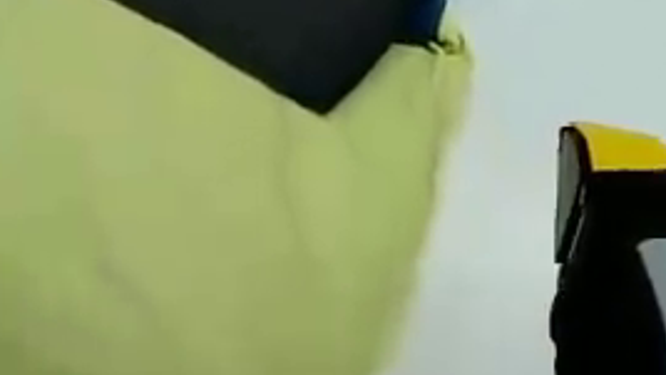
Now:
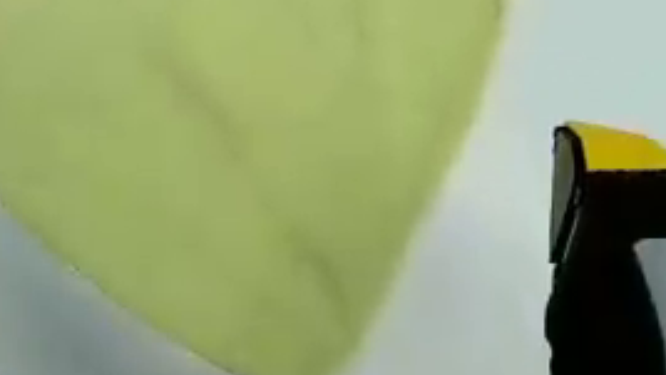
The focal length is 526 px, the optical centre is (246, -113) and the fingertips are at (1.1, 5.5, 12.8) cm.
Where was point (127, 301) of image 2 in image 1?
out of view
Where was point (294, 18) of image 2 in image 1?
[221, 219]
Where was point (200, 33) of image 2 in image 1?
[130, 241]
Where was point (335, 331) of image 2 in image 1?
out of view
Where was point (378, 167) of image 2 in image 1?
[324, 354]
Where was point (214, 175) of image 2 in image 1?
out of view
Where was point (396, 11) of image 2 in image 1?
[323, 202]
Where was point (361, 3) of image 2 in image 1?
[287, 198]
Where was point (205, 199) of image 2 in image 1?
out of view
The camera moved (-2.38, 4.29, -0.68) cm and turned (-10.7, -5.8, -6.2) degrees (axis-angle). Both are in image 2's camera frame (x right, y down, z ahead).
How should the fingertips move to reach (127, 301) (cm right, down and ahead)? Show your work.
Match in image 1: out of view, so can't triangulate
Estimated depth ≈ 13.7 cm
Right of the camera ≈ -4.1 cm
Down from the camera ≈ 14.4 cm
Offset = (right, down, depth) − fingertips = (-4.1, 14.4, 13.7) − (1.1, 5.5, 12.8) = (-5.2, 8.9, 0.9) cm
Between the fingers? no
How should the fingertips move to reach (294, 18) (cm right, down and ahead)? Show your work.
Match in image 1: (221, 219)
Lens distortion: too large to triangulate
Estimated depth ≈ 20.9 cm
Right of the camera = (x − centre x) × depth / focal length = (294 − 246) × 20.9 / 526 = 1.9 cm
Down from the camera = (y − centre y) × depth / focal length = (18 − (-113)) × 20.9 / 526 = 5.2 cm
Offset = (right, down, depth) − fingertips = (1.9, 5.2, 20.9) − (1.1, 5.5, 12.8) = (0.8, -0.3, 8.1) cm
Between the fingers? no
